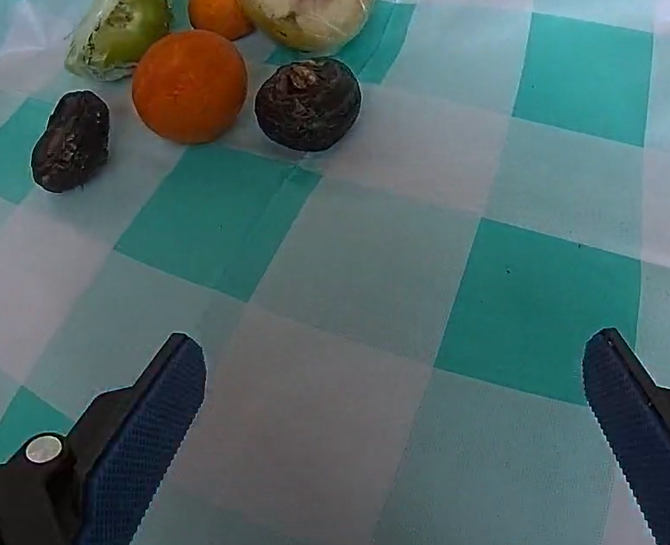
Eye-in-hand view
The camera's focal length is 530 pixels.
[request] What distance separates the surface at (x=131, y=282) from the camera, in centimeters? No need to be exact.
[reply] About 17 centimeters.
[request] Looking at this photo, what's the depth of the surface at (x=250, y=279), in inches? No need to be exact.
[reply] About 6 inches.
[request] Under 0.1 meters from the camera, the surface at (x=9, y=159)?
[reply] No.
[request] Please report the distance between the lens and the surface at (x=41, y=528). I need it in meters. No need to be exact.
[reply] About 0.06 meters.
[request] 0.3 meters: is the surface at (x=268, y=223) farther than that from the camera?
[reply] No.
